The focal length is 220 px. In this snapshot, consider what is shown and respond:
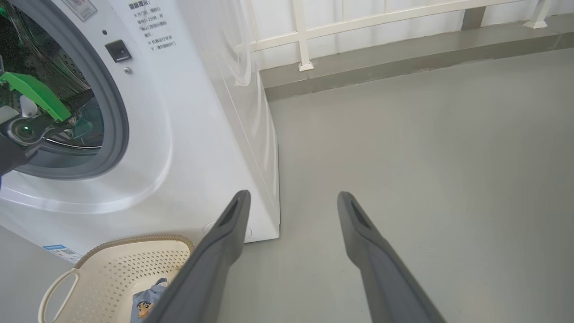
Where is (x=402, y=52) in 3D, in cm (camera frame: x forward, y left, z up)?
(102.0, -54.1, 50.7)

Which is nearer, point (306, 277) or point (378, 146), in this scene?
point (306, 277)

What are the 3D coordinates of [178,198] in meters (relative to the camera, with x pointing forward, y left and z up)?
(0.397, 0.195, -0.069)

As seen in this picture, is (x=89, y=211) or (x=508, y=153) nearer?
(x=89, y=211)

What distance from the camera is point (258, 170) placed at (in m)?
0.405

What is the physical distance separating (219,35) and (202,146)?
0.519 feet

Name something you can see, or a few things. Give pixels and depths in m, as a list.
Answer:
- white railing (302, 39): 0.949 m
- white washing machine (188, 112): 0.283 m
- cream basket (134, 264): 0.494 m

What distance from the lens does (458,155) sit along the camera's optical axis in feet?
2.004

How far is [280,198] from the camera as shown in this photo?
2.040 feet

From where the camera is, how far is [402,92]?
35.74 inches

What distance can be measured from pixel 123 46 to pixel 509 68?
130.5 cm

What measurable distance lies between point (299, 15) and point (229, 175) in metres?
0.820

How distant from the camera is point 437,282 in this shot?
0.403 m

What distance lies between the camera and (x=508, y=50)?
36.55 inches

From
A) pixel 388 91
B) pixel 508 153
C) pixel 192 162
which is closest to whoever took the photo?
pixel 192 162

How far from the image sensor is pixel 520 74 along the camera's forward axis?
0.828 m

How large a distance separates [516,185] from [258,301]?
0.651m

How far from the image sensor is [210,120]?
11.51 inches
